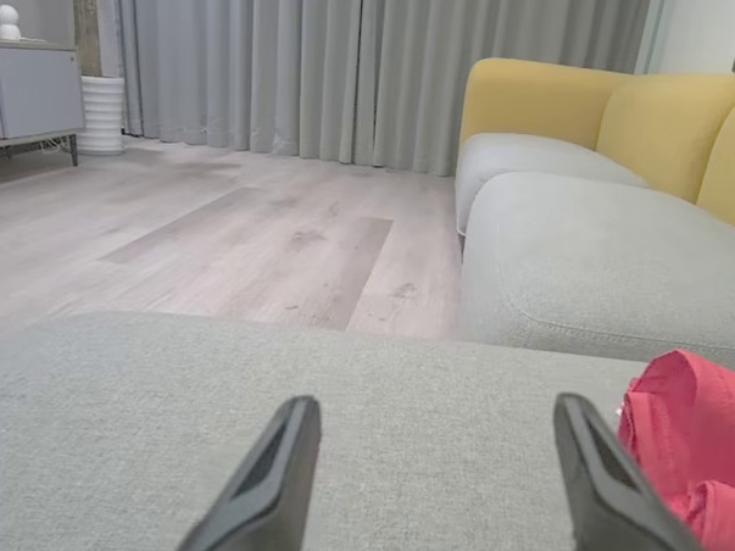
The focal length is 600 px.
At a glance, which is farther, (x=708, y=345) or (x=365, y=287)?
(x=365, y=287)

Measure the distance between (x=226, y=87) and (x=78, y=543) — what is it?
382.4cm

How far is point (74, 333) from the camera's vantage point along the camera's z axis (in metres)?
0.447

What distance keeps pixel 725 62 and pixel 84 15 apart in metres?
2.857

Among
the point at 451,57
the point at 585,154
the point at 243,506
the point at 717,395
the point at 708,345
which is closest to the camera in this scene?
the point at 243,506

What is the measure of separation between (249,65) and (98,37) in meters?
0.830

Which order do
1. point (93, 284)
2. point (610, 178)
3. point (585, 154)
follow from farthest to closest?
1. point (585, 154)
2. point (610, 178)
3. point (93, 284)

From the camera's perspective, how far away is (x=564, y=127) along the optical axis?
8.897 feet

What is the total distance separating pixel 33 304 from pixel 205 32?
9.041 feet

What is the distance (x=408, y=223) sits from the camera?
8.079 ft

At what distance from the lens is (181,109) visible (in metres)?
3.870

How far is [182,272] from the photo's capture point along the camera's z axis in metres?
1.664

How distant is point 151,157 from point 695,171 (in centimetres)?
262.8

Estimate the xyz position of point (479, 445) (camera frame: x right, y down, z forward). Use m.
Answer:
(0.060, 0.090, 0.305)

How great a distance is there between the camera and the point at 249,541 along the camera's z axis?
0.071m

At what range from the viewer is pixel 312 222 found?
231.3cm

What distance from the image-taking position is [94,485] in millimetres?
270

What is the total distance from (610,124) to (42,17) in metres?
2.652

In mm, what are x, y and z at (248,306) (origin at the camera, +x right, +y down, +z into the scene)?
(-284, 78, 1476)

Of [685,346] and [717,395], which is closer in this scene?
[717,395]

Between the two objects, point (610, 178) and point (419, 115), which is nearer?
point (610, 178)

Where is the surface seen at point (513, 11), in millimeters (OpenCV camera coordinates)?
(816, -1450, 3438)

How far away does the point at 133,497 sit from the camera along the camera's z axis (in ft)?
0.862
